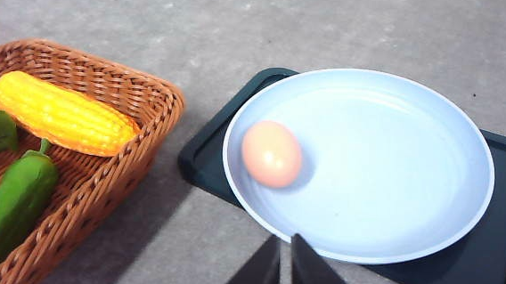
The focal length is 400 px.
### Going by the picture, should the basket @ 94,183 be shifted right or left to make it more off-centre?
left

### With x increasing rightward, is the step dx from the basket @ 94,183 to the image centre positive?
yes

